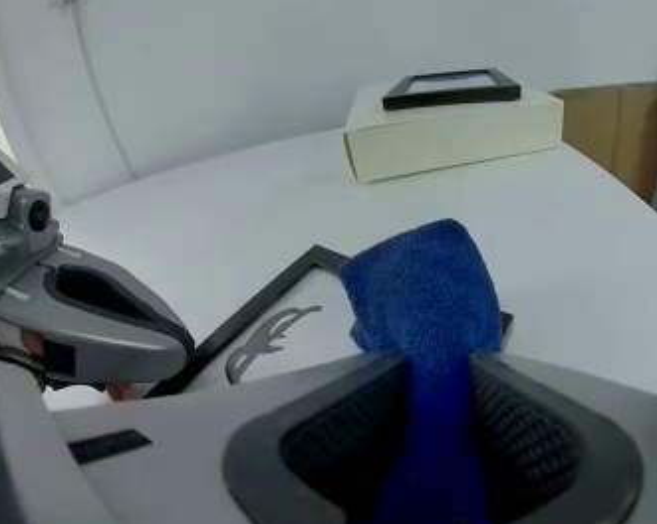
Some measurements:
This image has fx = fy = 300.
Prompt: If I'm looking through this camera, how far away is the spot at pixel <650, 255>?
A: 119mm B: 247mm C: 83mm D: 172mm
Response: A: 119mm

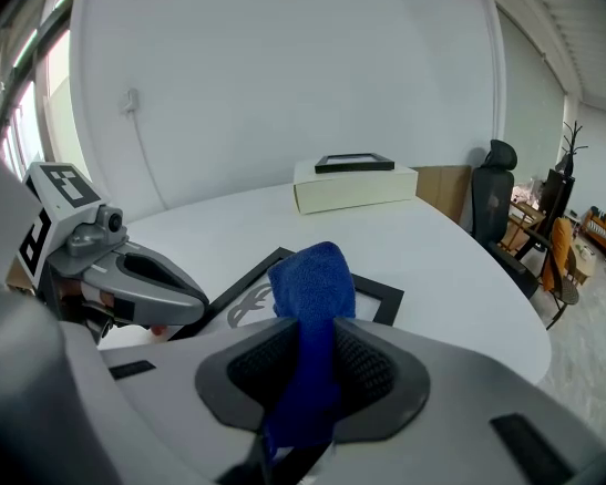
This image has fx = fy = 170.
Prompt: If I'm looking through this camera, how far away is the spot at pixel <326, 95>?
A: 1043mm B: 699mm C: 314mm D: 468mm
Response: D: 468mm

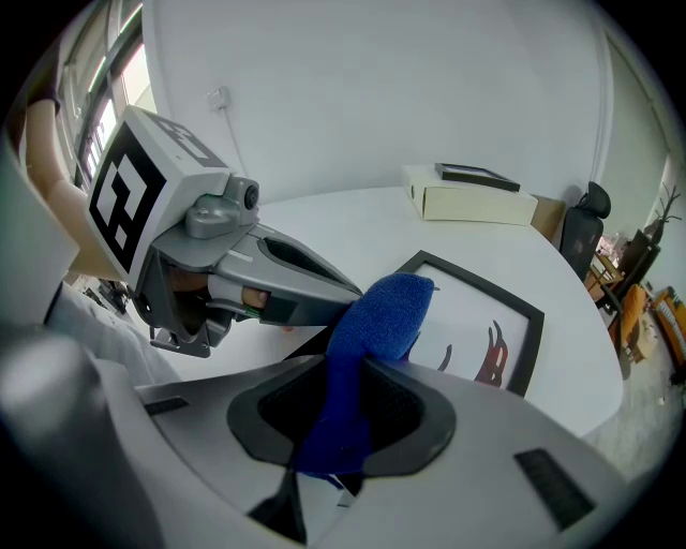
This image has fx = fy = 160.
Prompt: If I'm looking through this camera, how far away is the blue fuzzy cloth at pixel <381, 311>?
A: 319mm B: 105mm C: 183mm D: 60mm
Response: B: 105mm

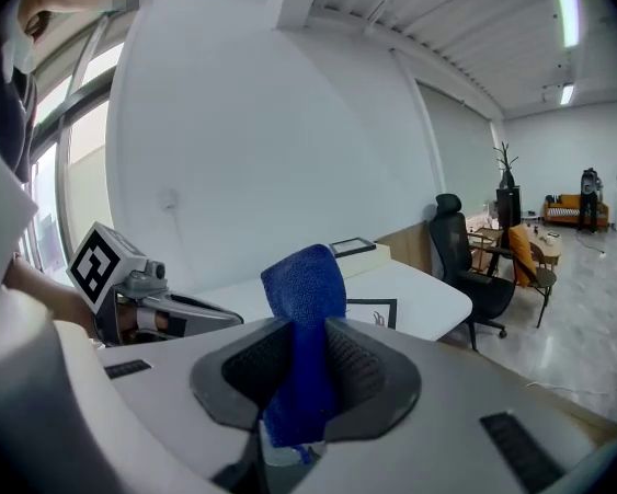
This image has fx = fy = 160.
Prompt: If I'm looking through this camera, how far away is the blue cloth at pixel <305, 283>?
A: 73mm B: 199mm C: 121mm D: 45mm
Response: C: 121mm

